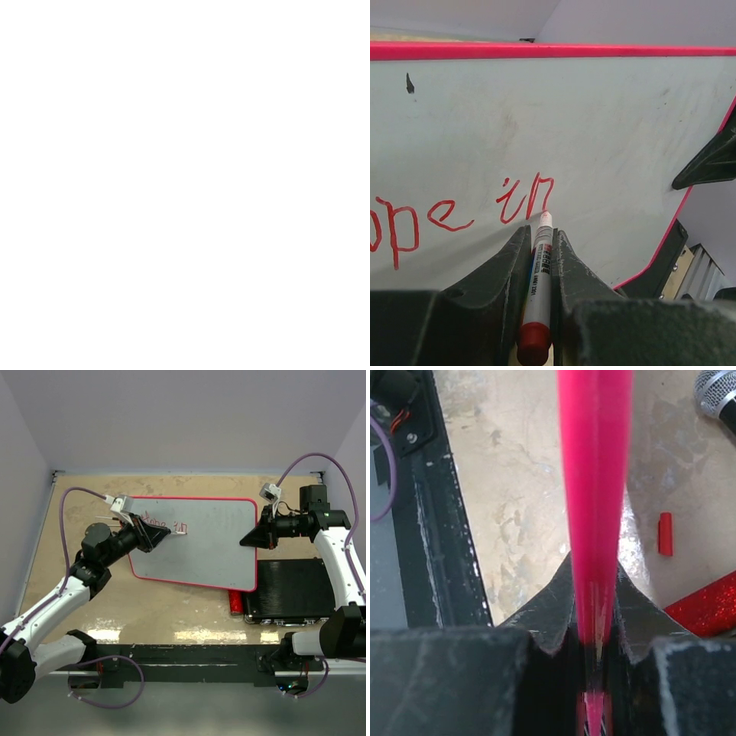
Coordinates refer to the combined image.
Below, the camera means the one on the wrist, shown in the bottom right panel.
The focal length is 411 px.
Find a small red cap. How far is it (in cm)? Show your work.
Position in the image: (664, 532)
Opposite edges: (665, 511), (665, 556)
Span in pixels = 556 - 511 = 45 px
True span ~ 4.2 cm
Distance = focal length * true span / span in pixels = 411 * 4.2 / 45 = 38.4 cm
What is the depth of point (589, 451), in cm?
6.3
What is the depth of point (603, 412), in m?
0.060
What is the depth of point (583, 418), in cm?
6.0
